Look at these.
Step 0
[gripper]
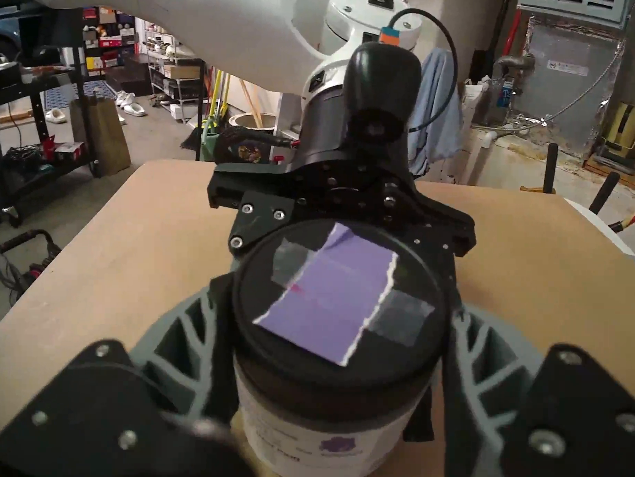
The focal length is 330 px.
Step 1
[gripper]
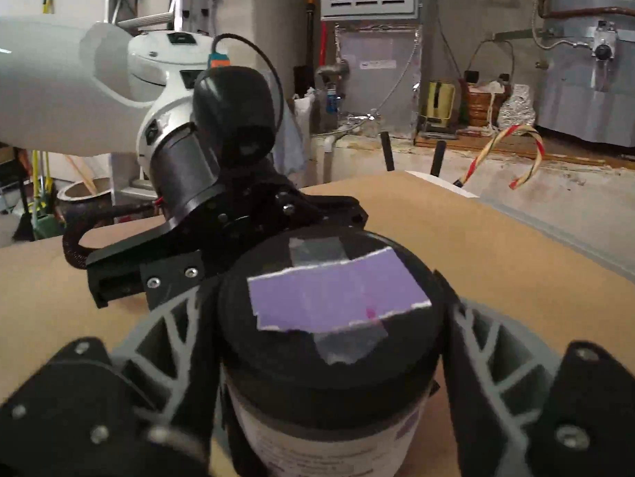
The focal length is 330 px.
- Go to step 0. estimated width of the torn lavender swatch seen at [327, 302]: 3 cm
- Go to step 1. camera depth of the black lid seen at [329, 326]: 9 cm
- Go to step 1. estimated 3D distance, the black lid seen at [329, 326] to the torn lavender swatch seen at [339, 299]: 1 cm
